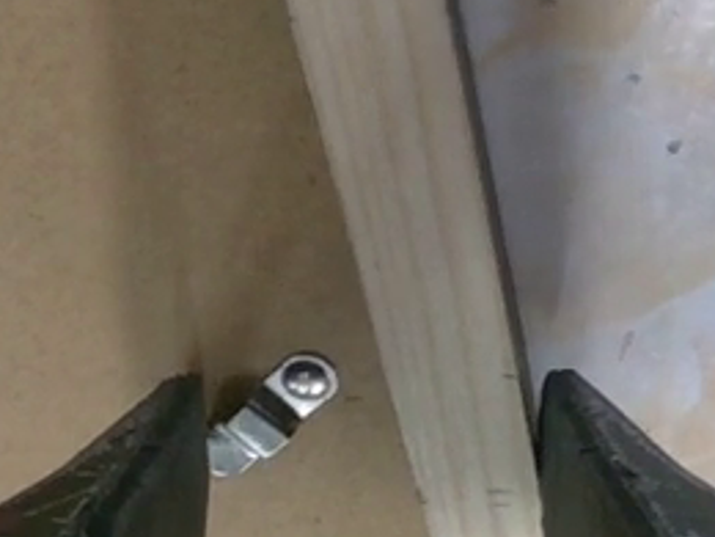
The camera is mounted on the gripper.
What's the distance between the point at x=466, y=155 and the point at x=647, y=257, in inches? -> 1.2 inches
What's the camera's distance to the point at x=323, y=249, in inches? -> 5.8 inches
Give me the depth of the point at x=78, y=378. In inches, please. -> 6.3 inches
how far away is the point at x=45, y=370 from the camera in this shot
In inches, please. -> 6.3 inches
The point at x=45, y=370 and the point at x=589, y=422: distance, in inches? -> 3.0 inches
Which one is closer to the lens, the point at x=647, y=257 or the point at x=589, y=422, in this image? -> The point at x=589, y=422
